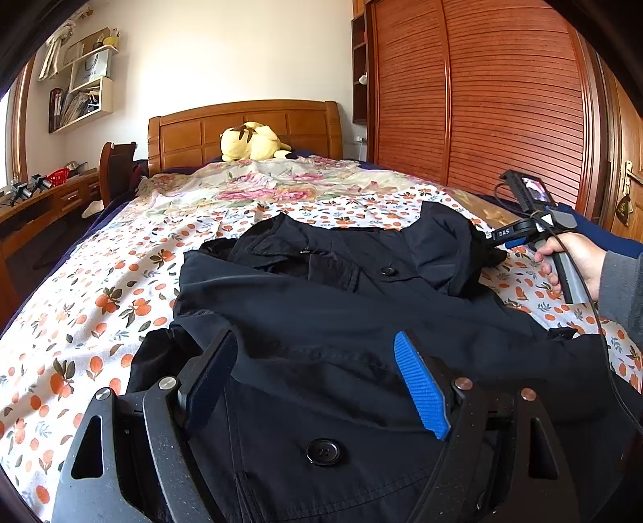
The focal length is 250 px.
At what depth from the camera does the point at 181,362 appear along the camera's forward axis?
187 millimetres

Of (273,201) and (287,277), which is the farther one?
(273,201)

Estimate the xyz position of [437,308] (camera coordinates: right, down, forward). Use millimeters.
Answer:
(141, 43, 260)

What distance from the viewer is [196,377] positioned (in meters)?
0.072

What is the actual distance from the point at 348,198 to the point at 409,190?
0.737ft

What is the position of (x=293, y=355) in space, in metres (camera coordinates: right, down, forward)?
(-0.020, 0.075, 0.210)

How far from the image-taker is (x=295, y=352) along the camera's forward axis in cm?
21.6

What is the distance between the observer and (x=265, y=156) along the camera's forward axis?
1.360m

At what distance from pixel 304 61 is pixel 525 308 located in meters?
1.982

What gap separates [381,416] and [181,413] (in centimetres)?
14.1

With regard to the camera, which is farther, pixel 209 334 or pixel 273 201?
pixel 273 201

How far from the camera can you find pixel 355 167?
130.0 centimetres

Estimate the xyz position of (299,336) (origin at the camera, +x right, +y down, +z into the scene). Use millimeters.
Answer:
(-16, 63, 237)

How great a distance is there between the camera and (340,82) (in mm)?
1521

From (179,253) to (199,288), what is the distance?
0.211 m

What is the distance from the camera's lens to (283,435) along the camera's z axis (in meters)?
0.140

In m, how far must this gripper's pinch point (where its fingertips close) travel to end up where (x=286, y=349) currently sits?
0.100

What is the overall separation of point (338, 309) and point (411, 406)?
0.451 ft

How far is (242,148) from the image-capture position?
1.320 m

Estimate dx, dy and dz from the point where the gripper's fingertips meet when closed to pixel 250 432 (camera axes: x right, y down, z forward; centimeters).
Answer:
(-4.4, 7.5, 0.9)

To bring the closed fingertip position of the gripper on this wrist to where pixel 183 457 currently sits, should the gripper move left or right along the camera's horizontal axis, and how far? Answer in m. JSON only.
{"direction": "left", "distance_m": 0.032}

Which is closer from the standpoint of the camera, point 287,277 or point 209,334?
point 209,334

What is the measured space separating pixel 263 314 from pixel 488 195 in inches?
32.77

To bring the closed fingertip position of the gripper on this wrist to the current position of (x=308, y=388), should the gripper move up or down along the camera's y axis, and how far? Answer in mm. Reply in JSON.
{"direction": "down", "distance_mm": 56}

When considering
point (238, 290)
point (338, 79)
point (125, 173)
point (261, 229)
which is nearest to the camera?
point (238, 290)

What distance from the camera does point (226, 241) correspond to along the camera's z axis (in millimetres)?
405

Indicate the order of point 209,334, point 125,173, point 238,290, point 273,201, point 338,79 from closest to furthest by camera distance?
point 209,334, point 238,290, point 273,201, point 125,173, point 338,79
